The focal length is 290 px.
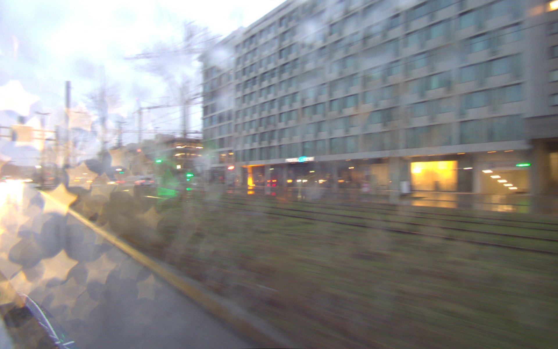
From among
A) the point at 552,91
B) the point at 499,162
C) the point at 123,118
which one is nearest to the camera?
the point at 123,118

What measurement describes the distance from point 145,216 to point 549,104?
147 feet

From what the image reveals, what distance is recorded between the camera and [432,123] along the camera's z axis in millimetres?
32798

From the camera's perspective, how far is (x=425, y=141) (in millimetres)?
33279

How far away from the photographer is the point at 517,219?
8909mm

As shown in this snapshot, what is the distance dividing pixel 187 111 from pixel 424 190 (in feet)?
114

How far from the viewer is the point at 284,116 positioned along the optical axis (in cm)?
5136

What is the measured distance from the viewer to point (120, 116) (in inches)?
621

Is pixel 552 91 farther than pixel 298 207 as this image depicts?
Yes

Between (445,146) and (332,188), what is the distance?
1755 centimetres

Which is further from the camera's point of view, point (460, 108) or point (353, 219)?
point (460, 108)

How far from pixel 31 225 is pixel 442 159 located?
121 ft

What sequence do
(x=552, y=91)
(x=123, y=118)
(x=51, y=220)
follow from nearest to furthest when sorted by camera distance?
(x=51, y=220), (x=123, y=118), (x=552, y=91)

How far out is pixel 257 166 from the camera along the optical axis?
2368 inches

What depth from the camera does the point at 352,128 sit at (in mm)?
40702

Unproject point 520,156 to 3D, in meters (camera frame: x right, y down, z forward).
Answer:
(24.17, -1.65, 28.54)

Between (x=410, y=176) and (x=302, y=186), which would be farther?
(x=302, y=186)

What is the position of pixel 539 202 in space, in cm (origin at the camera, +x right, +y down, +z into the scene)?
(2536, 271, 2777)

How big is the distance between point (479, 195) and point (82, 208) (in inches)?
1398

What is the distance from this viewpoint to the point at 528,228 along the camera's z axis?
752 centimetres

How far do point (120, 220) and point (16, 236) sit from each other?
2422 millimetres

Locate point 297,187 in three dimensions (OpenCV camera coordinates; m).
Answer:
(4.07, 2.47, 51.59)

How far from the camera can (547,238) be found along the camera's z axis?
6.20 metres
